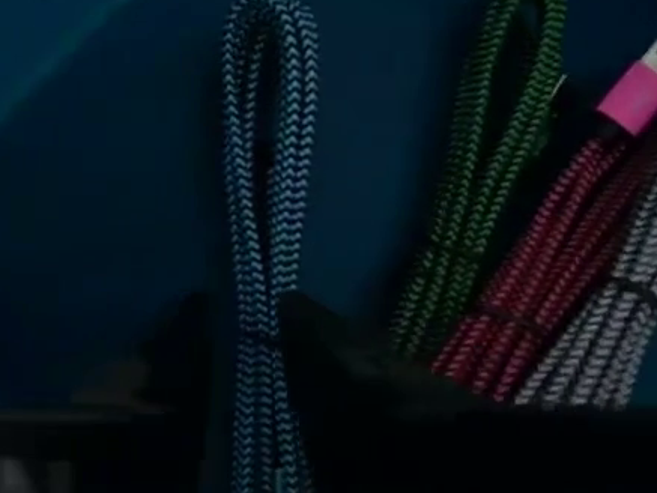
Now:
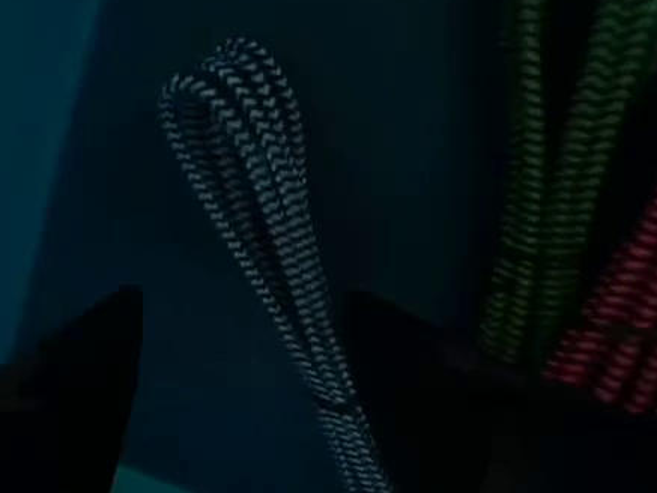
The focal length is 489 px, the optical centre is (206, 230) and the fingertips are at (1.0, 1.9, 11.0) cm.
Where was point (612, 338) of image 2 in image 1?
[495, 327]
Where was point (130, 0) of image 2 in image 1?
out of view
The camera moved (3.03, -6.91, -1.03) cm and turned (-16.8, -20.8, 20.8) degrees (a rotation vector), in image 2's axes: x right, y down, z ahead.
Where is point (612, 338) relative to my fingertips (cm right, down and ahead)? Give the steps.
Same point in image 1: (495, 327)
Lens distortion: small
Corrected for the turn = (495, 327) rotated by (16.8, 20.8, -20.8) degrees = (820, -3)
Shift in y = -3 − 338 = -341 px
Pixels from centre = -3 − 230 = -233 px
Depth = (focal length × move down − pixels from centre × move ahead) ÷ shift = (489 × (-6.91) − (-233) × (-1.03)) ÷ (-341) = (-3378.99 − 239.99) ÷ (-341) = -3618.98 ÷ (-341) = 10.6 cm
Right of the camera = (x − centre x) × depth ÷ focal length = (612 − 206) × 10.6 ÷ 489 = 8.8 cm
Down from the camera = (y − centre y) × depth ÷ focal length = (338 − 230) × 10.6 ÷ 489 = 2.3 cm
From the fingertips = (right, down, depth) − fingertips = (8.8, 2.3, 10.6) − (1.0, 1.9, 11.0) = (7.8, 0.4, -0.4) cm
Between the fingers? no
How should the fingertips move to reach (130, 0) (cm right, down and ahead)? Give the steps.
Same point in image 1: out of view, so can't triangulate
Depth by eye ≈ 11.0 cm
Right of the camera = (x − centre x) × depth ÷ focal length = (130 − 206) × 11.0 ÷ 489 = -1.7 cm
Down from the camera = (y − centre y) × depth ÷ focal length = (0 − 230) × 11.0 ÷ 489 = -5.2 cm
From the fingertips = (right, down, depth) − fingertips = (-1.7, -5.2, 11.0) − (1.0, 1.9, 11.0) = (-2.7, -7.1, 0.0) cm
Between the fingers? no
